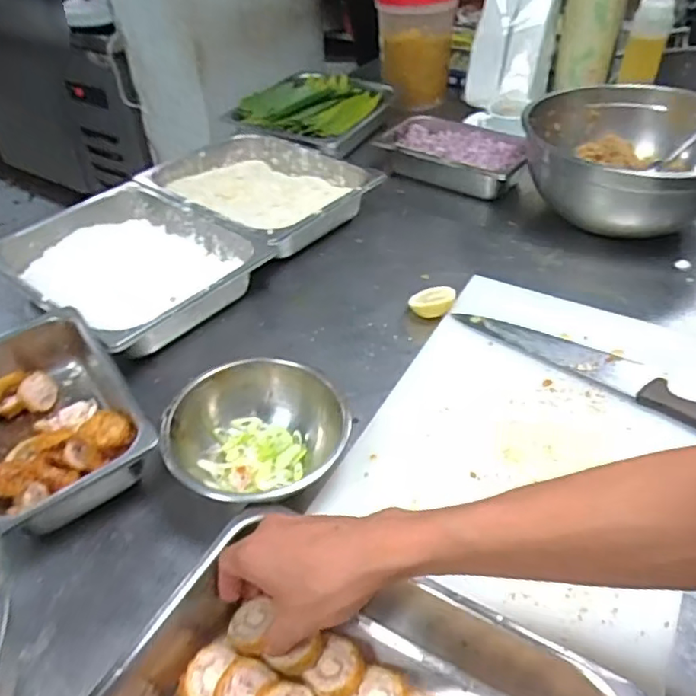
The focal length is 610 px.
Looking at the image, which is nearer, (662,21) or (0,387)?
(0,387)

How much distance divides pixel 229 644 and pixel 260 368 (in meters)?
0.26

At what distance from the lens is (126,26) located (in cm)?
215.0

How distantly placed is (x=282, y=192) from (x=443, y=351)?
19.48 inches

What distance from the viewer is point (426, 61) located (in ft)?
4.49

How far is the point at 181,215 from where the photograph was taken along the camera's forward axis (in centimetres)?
92.5

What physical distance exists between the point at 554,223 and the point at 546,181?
10.1 centimetres

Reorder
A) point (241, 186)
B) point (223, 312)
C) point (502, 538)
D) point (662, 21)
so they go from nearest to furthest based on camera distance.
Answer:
point (502, 538)
point (223, 312)
point (241, 186)
point (662, 21)

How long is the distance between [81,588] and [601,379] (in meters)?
0.57

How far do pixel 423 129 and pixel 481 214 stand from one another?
244 millimetres

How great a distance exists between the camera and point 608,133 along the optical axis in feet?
3.47

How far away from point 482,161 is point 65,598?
90.7cm

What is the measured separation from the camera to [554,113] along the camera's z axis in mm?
1033

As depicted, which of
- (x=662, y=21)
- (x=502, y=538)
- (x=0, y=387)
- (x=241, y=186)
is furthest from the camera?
(x=662, y=21)

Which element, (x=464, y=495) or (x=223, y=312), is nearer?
(x=464, y=495)

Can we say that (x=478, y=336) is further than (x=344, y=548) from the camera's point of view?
Yes

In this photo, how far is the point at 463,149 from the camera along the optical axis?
110.5 centimetres

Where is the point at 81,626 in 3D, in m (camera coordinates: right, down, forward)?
(-0.221, 0.231, 0.508)

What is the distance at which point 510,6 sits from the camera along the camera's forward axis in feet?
4.13

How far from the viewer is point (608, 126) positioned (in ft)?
3.46

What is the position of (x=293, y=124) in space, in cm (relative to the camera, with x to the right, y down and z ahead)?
(-10.5, -43.3, 118.4)

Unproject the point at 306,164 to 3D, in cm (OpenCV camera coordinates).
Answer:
(-7.4, -32.7, 108.7)

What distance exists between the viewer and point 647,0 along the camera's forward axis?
115.2cm
